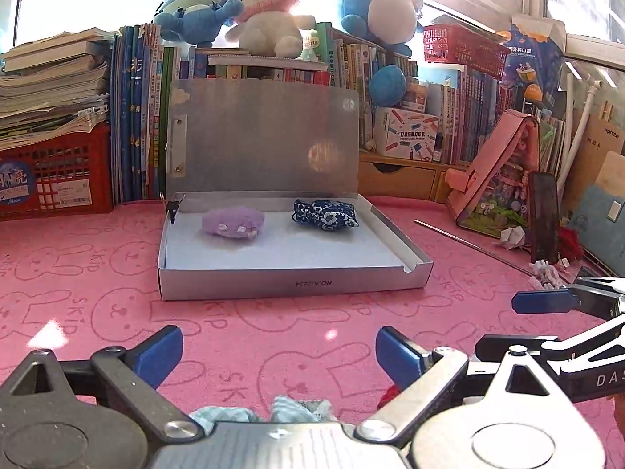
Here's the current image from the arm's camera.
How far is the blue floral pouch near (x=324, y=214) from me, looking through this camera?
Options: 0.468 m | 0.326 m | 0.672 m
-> 0.468 m
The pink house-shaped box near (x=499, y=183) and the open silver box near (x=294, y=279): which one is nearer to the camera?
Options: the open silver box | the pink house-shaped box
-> the open silver box
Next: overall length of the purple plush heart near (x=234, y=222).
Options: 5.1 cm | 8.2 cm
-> 8.2 cm
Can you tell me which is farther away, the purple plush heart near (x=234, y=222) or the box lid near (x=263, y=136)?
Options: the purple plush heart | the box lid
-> the box lid
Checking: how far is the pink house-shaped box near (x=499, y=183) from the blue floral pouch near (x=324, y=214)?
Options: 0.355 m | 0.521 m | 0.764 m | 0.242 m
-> 0.355 m
